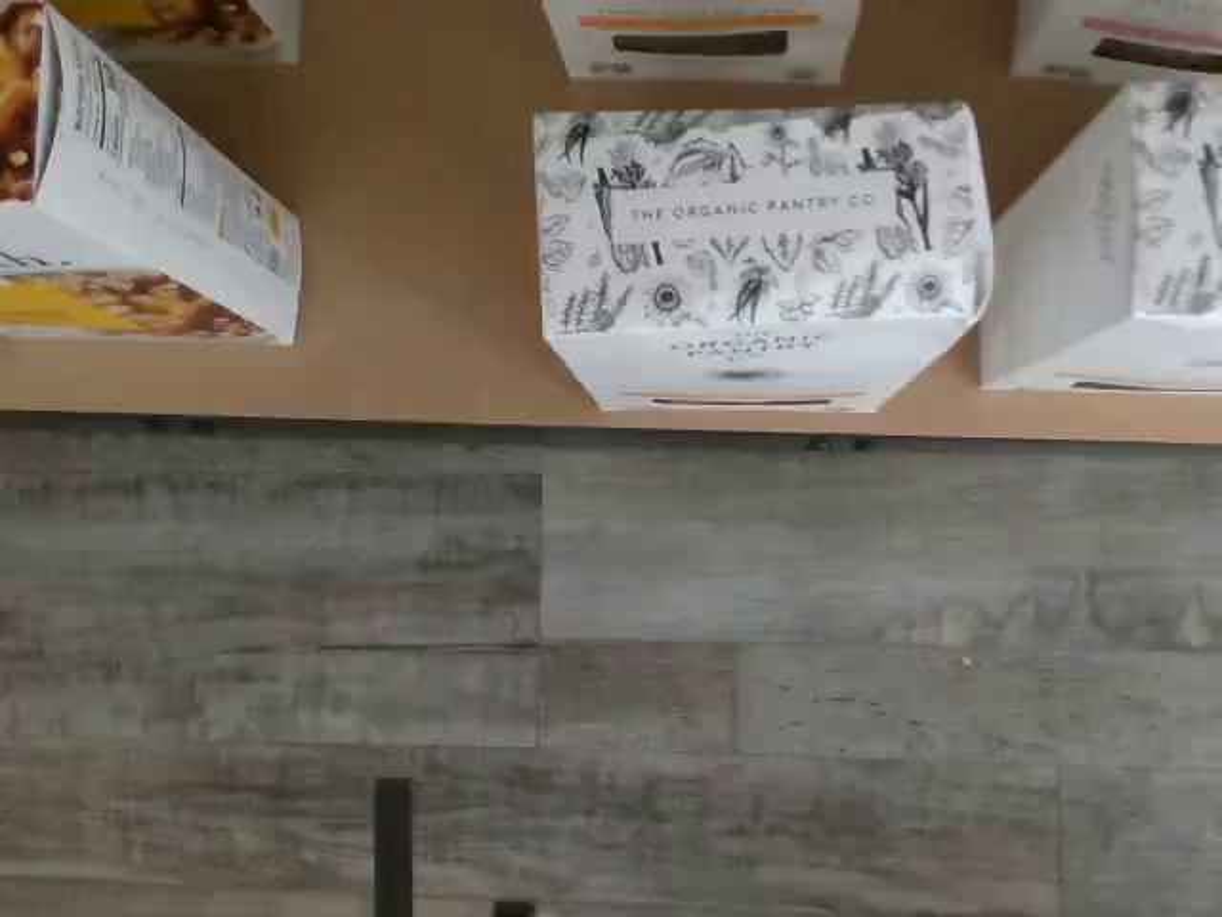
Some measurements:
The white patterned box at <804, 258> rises 8 inches from the shelf.
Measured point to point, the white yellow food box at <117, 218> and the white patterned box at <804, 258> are 8 inches apart.
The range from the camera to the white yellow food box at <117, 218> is 14 inches.
